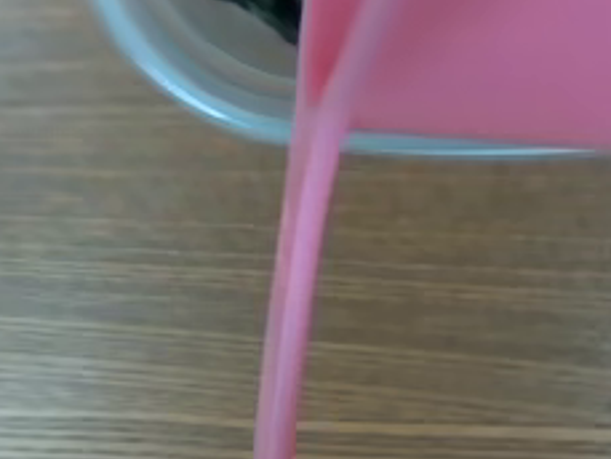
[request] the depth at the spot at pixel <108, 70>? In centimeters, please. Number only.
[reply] 22.1
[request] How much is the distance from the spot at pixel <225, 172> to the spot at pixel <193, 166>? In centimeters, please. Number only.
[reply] 0.9
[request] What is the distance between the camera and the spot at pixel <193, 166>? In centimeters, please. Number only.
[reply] 22.8
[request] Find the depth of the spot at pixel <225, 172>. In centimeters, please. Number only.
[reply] 22.7
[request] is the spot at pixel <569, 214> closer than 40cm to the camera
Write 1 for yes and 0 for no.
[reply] 1
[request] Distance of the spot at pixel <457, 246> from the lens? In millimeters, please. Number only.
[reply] 227
